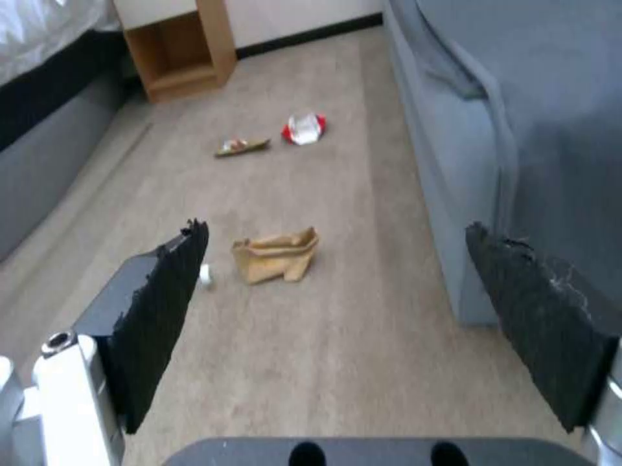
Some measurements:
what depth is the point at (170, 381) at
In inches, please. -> 23.2 inches
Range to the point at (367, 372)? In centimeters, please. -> 52.4 centimeters
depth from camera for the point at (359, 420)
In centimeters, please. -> 47.9 centimeters
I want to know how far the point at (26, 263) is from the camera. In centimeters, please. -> 94.3 centimeters
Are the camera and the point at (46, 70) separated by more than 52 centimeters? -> yes
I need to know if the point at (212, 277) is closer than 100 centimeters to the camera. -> yes
